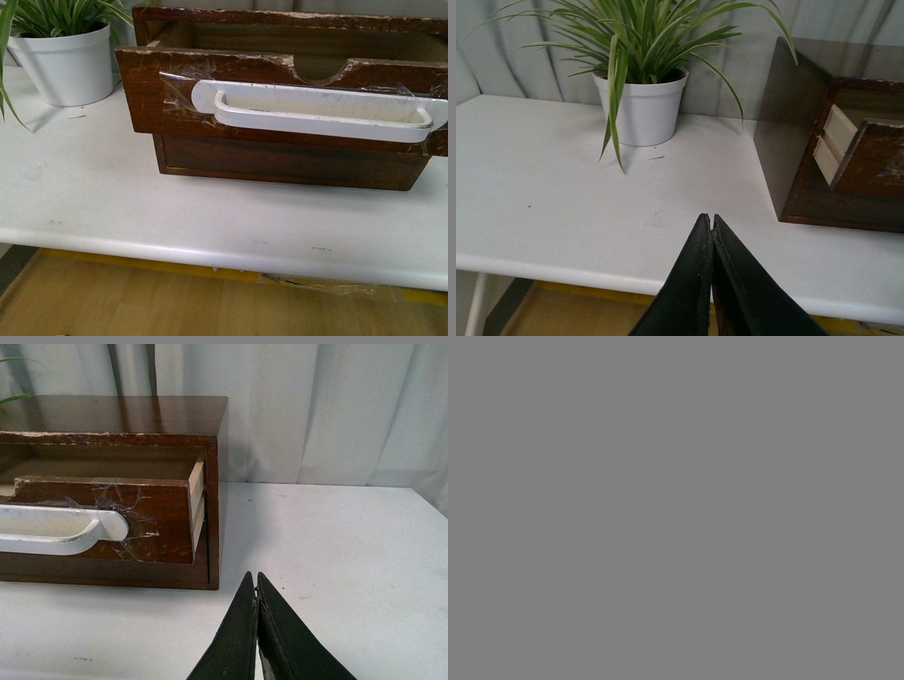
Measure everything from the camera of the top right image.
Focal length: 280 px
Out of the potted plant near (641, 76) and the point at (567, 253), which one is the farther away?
The potted plant near (641, 76).
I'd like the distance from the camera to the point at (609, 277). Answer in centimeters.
~32.0 cm.
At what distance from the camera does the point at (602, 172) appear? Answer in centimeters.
~48.6 cm.
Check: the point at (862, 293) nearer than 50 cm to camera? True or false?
True.
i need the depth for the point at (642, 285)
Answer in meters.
~0.317 m.
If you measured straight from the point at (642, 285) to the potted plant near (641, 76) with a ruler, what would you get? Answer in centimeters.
~36.0 cm.
